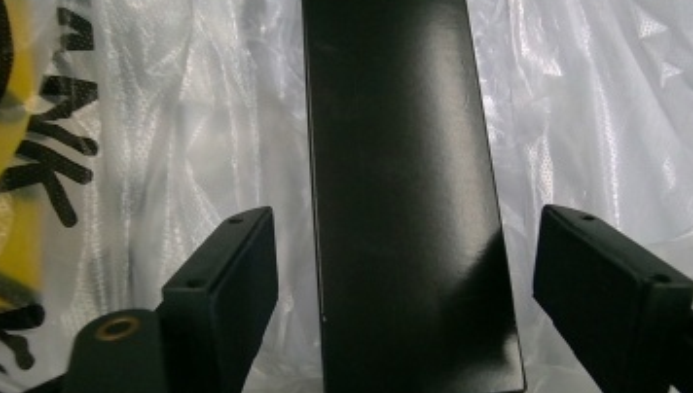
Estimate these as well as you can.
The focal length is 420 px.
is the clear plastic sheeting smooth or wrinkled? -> wrinkled
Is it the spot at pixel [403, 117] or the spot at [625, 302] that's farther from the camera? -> spot at pixel [403, 117]
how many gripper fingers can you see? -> There are two gripper fingers, one on each side.
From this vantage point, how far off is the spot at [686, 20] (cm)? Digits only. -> 15.0
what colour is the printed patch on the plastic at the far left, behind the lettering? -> yellow
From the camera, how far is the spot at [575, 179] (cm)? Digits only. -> 16.1
